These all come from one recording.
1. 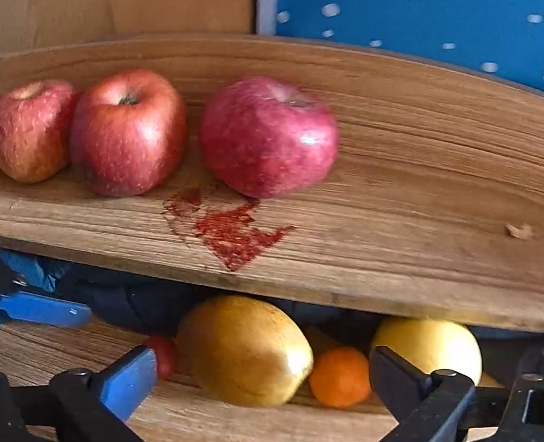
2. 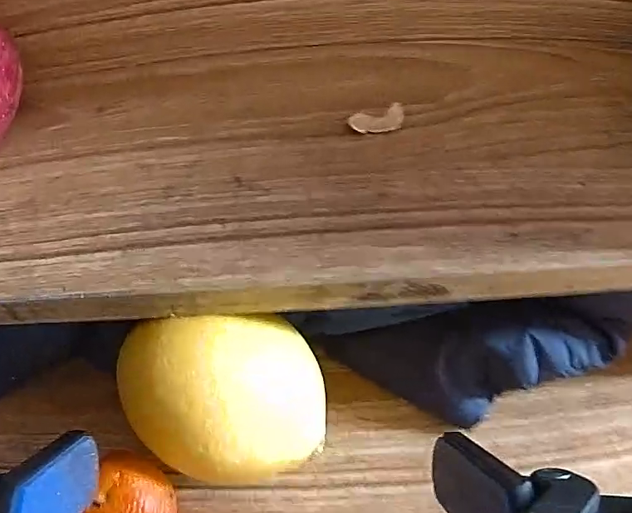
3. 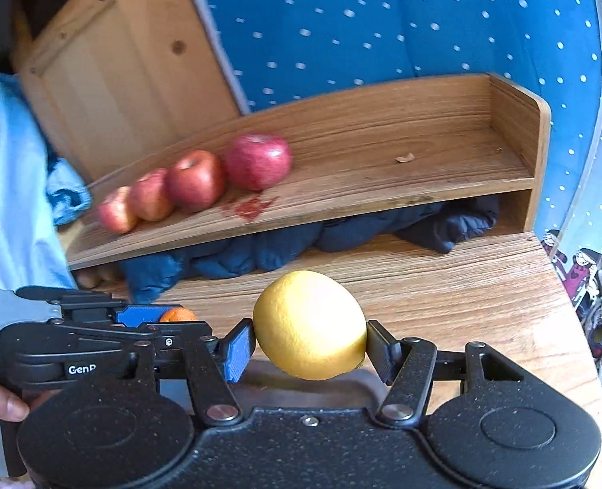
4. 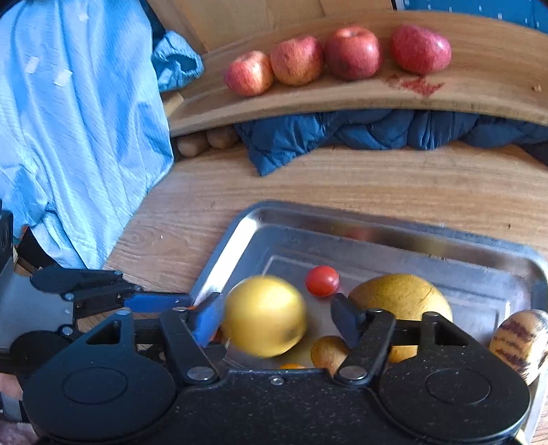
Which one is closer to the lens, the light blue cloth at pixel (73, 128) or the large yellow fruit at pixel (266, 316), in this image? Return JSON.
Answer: {"answer": "large yellow fruit"}
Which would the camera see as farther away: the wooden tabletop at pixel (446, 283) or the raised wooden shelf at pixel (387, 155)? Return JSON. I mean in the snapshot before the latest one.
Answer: {"answer": "raised wooden shelf"}
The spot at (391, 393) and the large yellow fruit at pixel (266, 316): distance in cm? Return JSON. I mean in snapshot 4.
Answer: {"answer_cm": 9.5}
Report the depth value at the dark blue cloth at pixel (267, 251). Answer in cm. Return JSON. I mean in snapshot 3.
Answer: {"answer_cm": 31.7}
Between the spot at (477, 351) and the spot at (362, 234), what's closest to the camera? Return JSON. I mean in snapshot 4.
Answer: {"answer": "spot at (477, 351)"}
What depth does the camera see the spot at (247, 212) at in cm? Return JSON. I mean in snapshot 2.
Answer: {"answer_cm": 16.9}
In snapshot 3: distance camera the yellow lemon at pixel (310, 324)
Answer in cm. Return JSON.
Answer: {"answer_cm": 12.2}
